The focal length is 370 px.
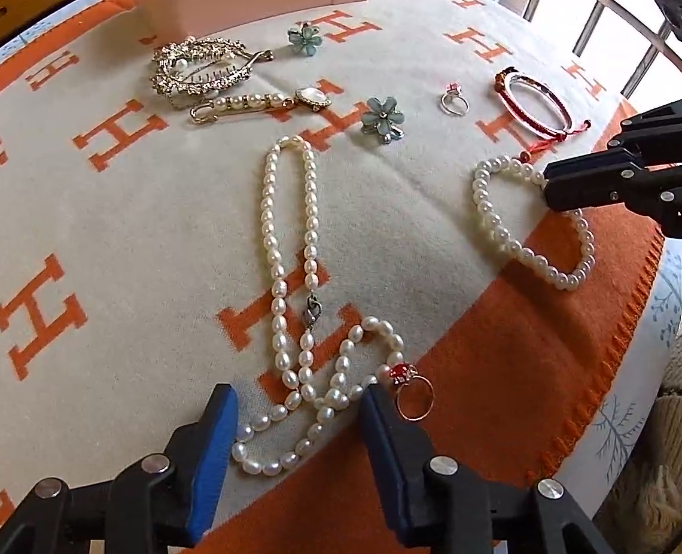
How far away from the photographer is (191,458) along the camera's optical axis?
0.243ft

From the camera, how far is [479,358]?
13.5 cm

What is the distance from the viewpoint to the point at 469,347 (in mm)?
136

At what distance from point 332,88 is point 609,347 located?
0.199m

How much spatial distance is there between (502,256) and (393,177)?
0.062 metres

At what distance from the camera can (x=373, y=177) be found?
0.164m

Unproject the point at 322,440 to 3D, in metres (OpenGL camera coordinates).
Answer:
(-0.005, -0.055, -0.117)

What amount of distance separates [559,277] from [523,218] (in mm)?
35

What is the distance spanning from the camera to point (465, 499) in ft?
0.210

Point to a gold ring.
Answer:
(416, 395)

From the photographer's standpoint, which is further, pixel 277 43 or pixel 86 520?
pixel 277 43

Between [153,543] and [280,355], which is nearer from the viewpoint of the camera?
[153,543]

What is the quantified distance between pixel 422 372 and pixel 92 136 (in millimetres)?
208

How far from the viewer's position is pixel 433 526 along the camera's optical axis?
6.2cm

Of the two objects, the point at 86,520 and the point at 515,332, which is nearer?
the point at 86,520

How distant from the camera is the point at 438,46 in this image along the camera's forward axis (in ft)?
0.746

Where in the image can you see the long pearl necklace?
[291, 270]

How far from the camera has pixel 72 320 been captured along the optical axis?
0.122m

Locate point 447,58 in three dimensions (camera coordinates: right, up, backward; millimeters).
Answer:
(80, 155, -221)
